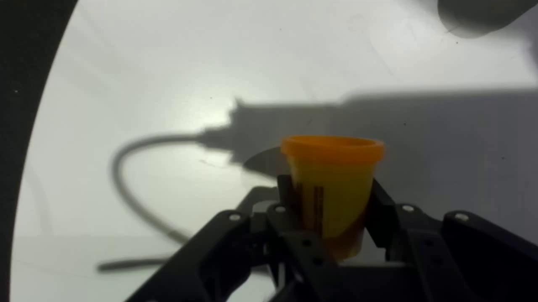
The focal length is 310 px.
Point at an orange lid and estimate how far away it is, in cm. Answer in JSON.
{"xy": [328, 149], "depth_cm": 13.1}
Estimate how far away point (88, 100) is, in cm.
19.2
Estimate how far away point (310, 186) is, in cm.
13.9
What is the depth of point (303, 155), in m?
0.138
